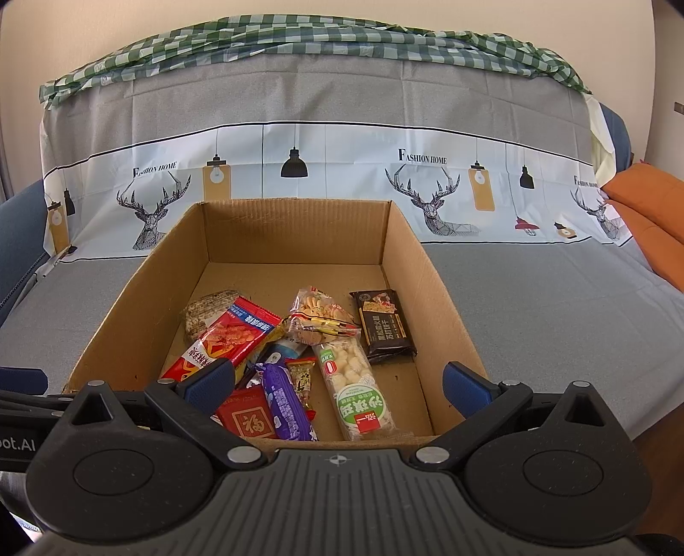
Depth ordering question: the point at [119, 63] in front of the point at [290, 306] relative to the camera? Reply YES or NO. NO.
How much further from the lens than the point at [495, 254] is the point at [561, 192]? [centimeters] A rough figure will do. 18cm.
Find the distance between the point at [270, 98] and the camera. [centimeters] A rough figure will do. 58cm.
